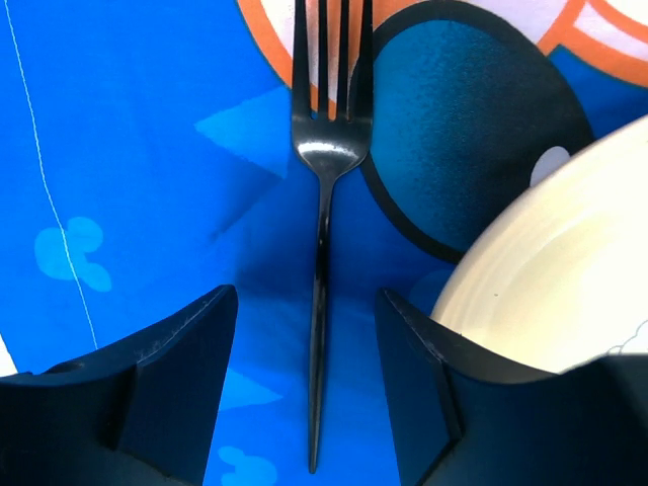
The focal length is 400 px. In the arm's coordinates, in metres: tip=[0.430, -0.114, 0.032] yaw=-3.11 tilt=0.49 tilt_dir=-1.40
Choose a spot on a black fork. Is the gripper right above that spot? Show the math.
Black fork: at (322, 233)
Where the gripper would land: (306, 287)
Error right in the image ≈ 0.006 m
Error up in the image ≈ 0.024 m
Image right, in the arm's axes = (cos(yaw), sin(yaw)) = (cos(-3.11), sin(-3.11)) = (-1.000, -0.032)
Image up, in the arm's axes = (-sin(yaw), cos(yaw)) = (0.032, -1.000)
Move = error right · image right + error up · image up = 0.006 · (-1.000, -0.032) + 0.024 · (0.032, -1.000) = (-0.005, -0.024) m
Goal = tip + move = (0.430, -0.114) + (-0.005, -0.024) = (0.425, -0.138) m
Distance to move = √((-0.005)² + (-0.024)²) = 0.025 m
Lined up (within 0.02 m)? 0.025 ≥ 0.02, so no
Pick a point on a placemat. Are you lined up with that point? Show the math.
Placemat: at (132, 182)
Where the gripper would land: (306, 287)
Error right in the image ≈ -0.065 m
Error up in the image ≈ 0.040 m
Image right, in the arm's axes = (cos(yaw), sin(yaw)) = (cos(-3.11), sin(-3.11)) = (-1.000, -0.032)
Image up, in the arm's axes = (-sin(yaw), cos(yaw)) = (0.032, -1.000)
Move = error right · image right + error up · image up = -0.065 · (-1.000, -0.032) + 0.040 · (0.032, -1.000) = (0.066, -0.038) m
Goal = tip + move = (0.430, -0.114) + (0.066, -0.038) = (0.496, -0.152) m
Distance to move = √(0.066² + (-0.038)²) = 0.076 m
Lined up (within 0.02 m)? 0.076 ≥ 0.02, so no
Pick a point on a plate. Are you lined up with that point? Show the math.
Plate: at (567, 294)
Where the gripper would land: (306, 287)
Error right in the image ≈ 0.092 m
Error up in the image ≈ 0.006 m
Image right, in the arm's axes = (cos(yaw), sin(yaw)) = (cos(-3.11), sin(-3.11)) = (-1.000, -0.032)
Image up, in the arm's axes = (-sin(yaw), cos(yaw)) = (0.032, -1.000)
Move = error right · image right + error up · image up = 0.092 · (-1.000, -0.032) + 0.006 · (0.032, -1.000) = (-0.092, -0.009) m
Goal = tip + move = (0.430, -0.114) + (-0.092, -0.009) = (0.338, -0.123) m
Distance to move = √((-0.092)² + (-0.009)²) = 0.092 m
Lined up (within 0.02 m)? 0.092 ≥ 0.02, so no
